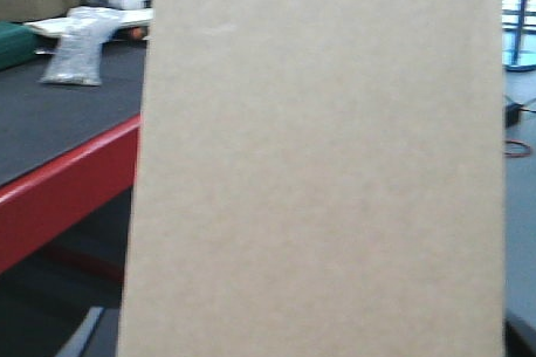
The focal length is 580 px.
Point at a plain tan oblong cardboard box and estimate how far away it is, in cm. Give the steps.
Location: (309, 218)
Edge pixels: (132, 204), (503, 204)
Apparent size = 503 − 132 = 371 px
Real size ≈ 5.0 cm
Distance from the camera = focal length × real size / apparent size = 580 × 5.0 / 371 = 7.8 cm
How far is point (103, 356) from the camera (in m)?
0.09
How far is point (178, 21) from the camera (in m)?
0.08
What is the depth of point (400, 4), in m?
0.08
